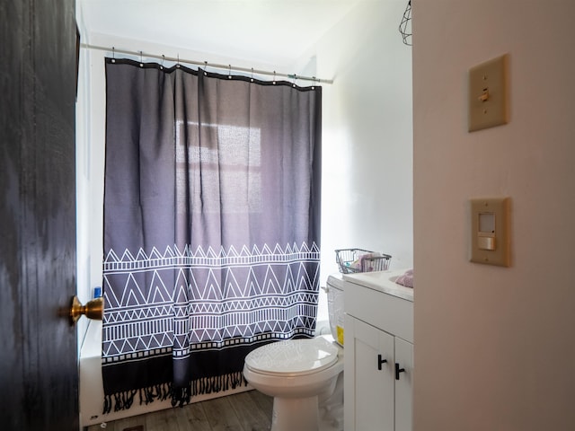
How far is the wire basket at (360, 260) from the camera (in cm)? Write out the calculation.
Opposite edges: (336, 261), (391, 257)
Actual size: about 28.5 cm
Apparent size = sqrt((391 - 336)^2 + (261 - 257)^2) = 55 px
Focal length: about 330 px
Depth = focal length * actual size / apparent size = 330 * 28.5 / 55 = 171.0 cm
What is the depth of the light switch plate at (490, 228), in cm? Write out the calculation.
Opposite edges: (490, 198), (490, 265)
Actual size: about 11.8 cm
Apparent size = 265 - 198 = 67 px
Depth = focal length * actual size / apparent size = 330 * 11.8 / 67 = 58.1 cm
